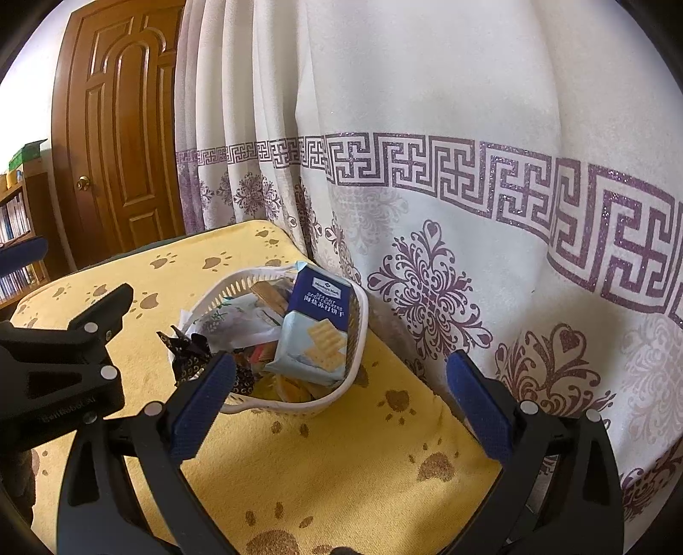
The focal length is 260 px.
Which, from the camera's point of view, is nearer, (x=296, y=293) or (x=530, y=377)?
(x=530, y=377)

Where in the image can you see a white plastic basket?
[350,376]

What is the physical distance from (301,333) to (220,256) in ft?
1.150

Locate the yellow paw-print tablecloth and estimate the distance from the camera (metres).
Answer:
(342,470), 0.168 metres

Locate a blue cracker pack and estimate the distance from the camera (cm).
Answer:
[318, 329], 20.7 cm

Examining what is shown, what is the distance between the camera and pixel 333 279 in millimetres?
261

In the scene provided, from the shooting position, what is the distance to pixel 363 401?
221 millimetres

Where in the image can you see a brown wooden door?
[120, 128]

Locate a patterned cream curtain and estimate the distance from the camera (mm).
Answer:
(470, 171), 146 mm

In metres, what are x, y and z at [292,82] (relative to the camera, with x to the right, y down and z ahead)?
(-0.076, -0.319, 0.333)

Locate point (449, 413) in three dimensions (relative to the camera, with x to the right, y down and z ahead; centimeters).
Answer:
(9.8, 11.9, 19.7)

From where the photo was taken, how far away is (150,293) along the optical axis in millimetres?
364

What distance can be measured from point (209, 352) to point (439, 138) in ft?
0.734

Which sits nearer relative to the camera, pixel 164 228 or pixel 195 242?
pixel 195 242

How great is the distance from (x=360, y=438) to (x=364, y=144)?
0.251 metres

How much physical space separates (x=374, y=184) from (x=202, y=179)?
2.253 ft

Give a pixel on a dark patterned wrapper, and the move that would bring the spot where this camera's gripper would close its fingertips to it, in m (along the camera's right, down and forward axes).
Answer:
(192,354), offset (-0.099, 0.014, 0.022)

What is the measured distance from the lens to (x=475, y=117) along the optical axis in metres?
0.126

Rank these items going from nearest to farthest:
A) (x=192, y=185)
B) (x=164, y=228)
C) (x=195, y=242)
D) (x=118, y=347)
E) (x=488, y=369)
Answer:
(x=488, y=369) → (x=118, y=347) → (x=195, y=242) → (x=192, y=185) → (x=164, y=228)

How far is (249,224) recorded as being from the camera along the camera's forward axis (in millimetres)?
592

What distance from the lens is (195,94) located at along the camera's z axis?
0.583m

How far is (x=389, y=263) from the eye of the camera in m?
0.260

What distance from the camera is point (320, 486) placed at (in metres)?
0.155
